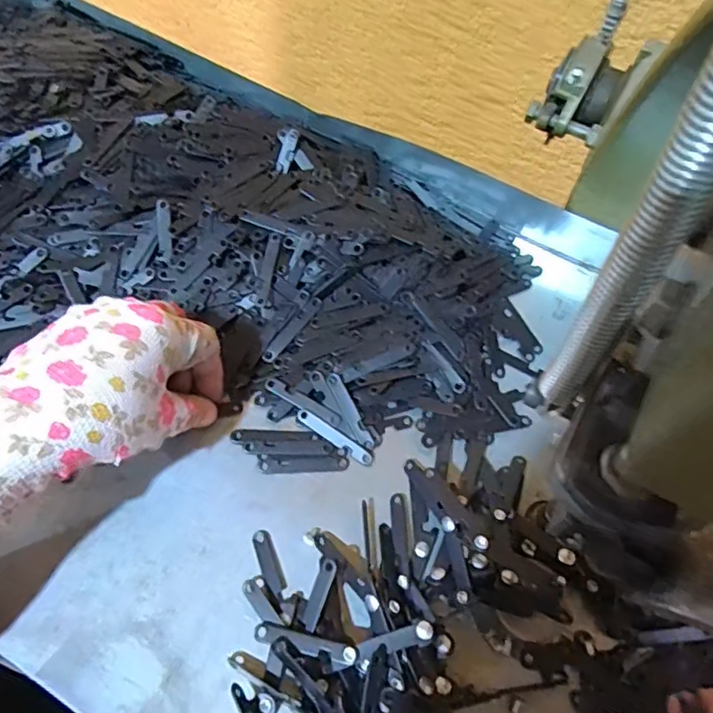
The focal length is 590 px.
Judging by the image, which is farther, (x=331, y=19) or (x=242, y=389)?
(x=331, y=19)

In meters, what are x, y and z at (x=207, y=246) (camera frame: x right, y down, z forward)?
(-0.098, -0.073, 0.389)

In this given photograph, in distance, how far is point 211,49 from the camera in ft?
4.77

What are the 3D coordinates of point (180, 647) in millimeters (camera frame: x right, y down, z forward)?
(-87, 145, 293)

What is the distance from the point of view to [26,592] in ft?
0.99

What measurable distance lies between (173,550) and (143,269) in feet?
0.59

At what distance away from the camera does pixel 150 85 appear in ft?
1.50

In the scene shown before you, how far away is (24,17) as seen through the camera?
508 mm

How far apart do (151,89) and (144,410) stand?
0.976 feet

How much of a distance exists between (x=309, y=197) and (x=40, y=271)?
0.18 metres

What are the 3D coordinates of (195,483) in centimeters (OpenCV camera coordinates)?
(-9.1, 7.2, 33.4)

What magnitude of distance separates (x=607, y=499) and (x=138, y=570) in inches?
10.16

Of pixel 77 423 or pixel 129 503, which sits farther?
pixel 129 503

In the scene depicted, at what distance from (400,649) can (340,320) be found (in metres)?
0.19

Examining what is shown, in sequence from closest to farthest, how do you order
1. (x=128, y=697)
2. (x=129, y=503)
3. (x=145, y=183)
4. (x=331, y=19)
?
(x=128, y=697) < (x=129, y=503) < (x=145, y=183) < (x=331, y=19)

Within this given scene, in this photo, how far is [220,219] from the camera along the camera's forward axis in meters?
0.39

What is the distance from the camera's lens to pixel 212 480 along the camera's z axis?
33.6cm

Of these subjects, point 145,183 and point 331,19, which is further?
point 331,19

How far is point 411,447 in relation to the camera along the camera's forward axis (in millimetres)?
354

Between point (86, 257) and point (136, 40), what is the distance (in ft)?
0.73

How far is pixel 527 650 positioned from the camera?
30.0 cm

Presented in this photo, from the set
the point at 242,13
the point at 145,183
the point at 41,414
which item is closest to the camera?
the point at 41,414

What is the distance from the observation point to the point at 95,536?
1.039 ft
